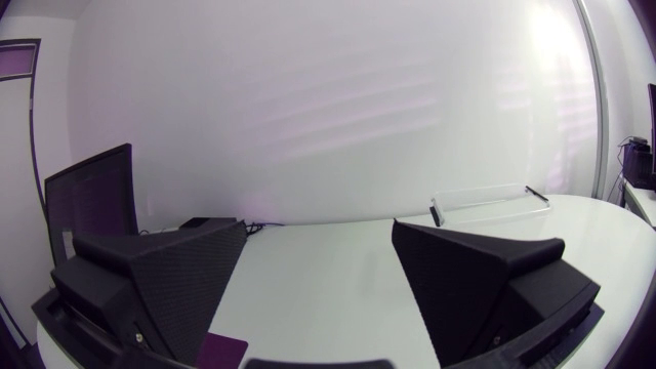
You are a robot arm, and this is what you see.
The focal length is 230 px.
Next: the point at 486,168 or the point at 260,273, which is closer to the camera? The point at 260,273, I think.
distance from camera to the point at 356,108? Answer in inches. About 30.9 inches.
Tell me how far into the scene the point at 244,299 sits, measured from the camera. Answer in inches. Estimated at 19.0 inches.
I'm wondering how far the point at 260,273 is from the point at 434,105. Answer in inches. 31.0 inches
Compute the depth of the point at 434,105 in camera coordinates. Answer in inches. Its depth is about 28.9 inches.
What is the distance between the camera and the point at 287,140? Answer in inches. 33.4 inches or so.
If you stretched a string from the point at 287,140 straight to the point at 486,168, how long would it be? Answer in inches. Estimated: 31.0 inches.
